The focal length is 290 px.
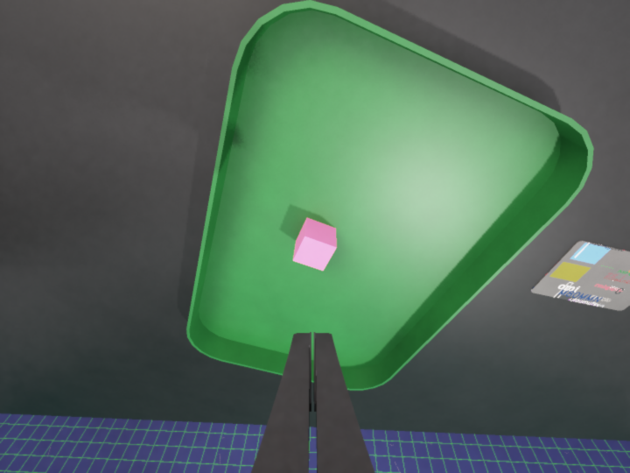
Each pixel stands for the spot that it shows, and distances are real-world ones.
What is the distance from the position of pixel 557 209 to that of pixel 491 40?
99mm

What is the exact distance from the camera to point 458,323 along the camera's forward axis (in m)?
0.263

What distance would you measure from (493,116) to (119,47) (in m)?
0.199

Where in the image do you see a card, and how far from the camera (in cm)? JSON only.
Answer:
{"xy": [590, 277], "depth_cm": 22.4}

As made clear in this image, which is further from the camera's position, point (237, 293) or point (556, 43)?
point (237, 293)

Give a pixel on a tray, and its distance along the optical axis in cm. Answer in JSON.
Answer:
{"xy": [375, 176], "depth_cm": 18.1}

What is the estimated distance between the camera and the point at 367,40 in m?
0.140

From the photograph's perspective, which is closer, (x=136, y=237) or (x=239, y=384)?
(x=136, y=237)

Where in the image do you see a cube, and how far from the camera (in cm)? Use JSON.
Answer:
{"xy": [315, 244], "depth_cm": 18.6}

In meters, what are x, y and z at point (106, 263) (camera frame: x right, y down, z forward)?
(-0.170, 0.022, 0.237)

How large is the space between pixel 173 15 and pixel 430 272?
0.733ft

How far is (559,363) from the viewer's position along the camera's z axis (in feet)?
0.958

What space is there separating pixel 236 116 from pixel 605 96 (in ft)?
0.643

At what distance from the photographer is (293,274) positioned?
0.761 ft

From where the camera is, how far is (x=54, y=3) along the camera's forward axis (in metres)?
0.139

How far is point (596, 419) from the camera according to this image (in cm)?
35.7

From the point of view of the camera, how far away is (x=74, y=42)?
148 millimetres

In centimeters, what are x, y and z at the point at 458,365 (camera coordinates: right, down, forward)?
(14.8, 13.4, 30.2)

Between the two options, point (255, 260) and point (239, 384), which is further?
point (239, 384)

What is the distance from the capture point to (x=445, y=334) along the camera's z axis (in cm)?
27.3
